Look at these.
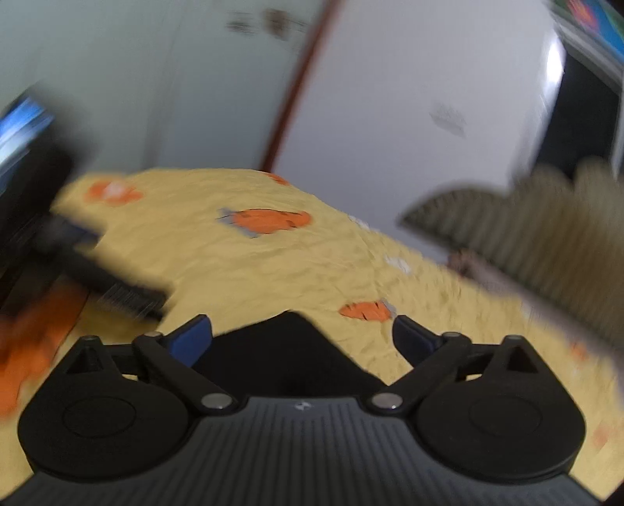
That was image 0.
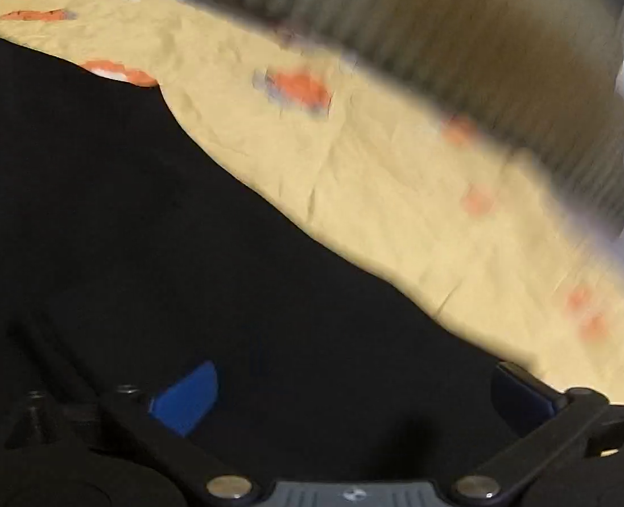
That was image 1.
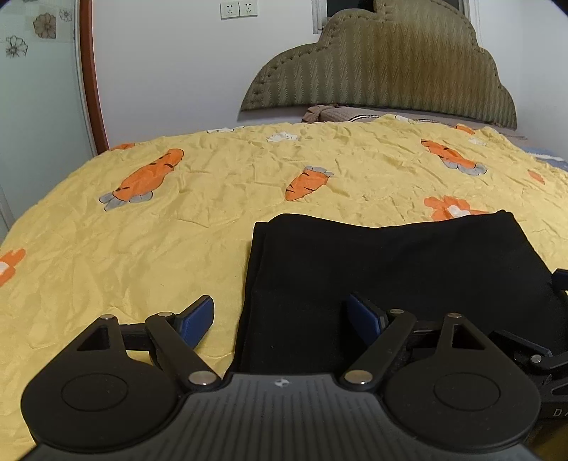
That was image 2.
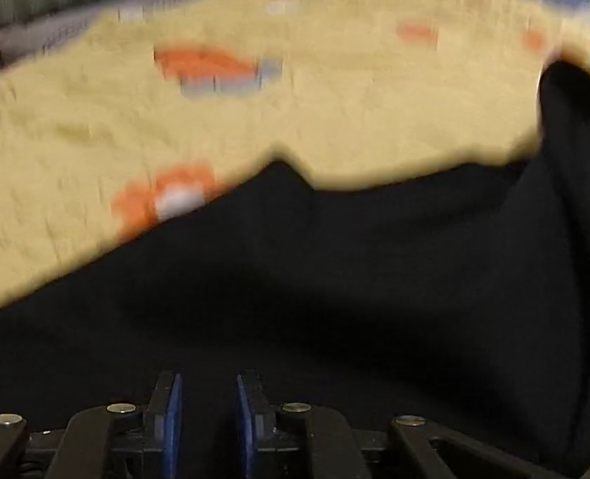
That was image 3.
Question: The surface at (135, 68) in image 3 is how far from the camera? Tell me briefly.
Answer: The surface at (135, 68) in image 3 sits about 0.539 metres away.

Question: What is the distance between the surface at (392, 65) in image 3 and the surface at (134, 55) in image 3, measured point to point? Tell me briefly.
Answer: Somewhere around 0.305 metres.

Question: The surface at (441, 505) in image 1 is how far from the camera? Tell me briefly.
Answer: Close to 0.051 metres.

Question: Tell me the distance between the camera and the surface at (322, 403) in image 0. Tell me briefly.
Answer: 0.059 metres, roughly.

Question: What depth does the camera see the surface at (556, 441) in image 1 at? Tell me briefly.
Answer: Around 0.064 metres.

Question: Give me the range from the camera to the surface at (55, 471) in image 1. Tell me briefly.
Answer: 0.056 metres.

